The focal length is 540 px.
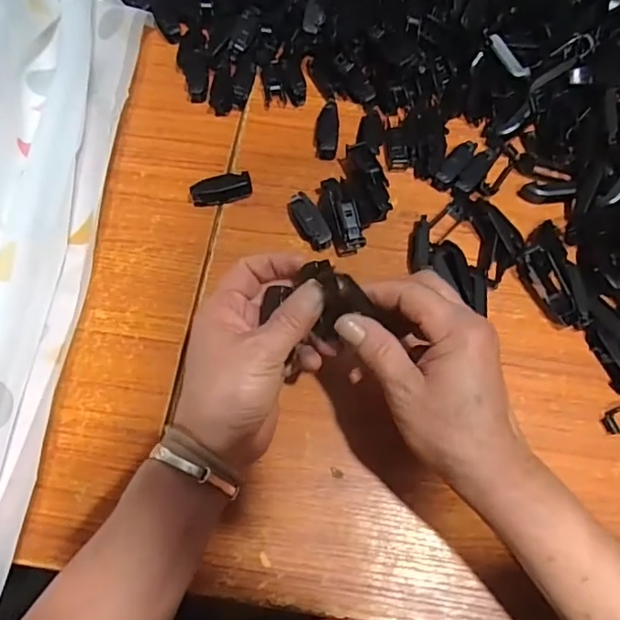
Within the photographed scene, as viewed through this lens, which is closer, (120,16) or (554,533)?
(554,533)

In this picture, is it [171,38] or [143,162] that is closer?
[143,162]

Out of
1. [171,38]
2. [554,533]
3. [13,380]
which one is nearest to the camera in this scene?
[554,533]

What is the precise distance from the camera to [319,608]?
0.340 meters

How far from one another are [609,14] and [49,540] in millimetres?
609

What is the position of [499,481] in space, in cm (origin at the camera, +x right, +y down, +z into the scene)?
(9.5, 8.5, 27.1)

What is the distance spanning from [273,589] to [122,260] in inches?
10.33

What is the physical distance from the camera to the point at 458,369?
0.903ft

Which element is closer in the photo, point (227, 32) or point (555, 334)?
point (555, 334)

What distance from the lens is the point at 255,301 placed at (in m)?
0.357

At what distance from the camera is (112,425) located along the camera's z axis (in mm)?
380

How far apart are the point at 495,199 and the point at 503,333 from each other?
11.4 cm

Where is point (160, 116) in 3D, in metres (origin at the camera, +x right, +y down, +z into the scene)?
(-0.132, -0.171, 0.482)

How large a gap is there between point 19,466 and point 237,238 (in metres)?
0.226

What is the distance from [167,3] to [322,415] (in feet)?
1.318

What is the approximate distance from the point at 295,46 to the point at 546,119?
22.5 cm

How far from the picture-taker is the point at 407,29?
441mm

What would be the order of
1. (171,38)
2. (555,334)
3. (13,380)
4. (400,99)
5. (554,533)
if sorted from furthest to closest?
1. (171,38)
2. (400,99)
3. (555,334)
4. (13,380)
5. (554,533)

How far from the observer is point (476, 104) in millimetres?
472

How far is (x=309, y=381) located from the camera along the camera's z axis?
1.289 feet

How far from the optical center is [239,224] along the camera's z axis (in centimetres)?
43.9

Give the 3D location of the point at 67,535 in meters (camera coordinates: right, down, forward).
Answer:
(-0.157, 0.146, 0.351)

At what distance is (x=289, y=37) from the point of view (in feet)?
1.547
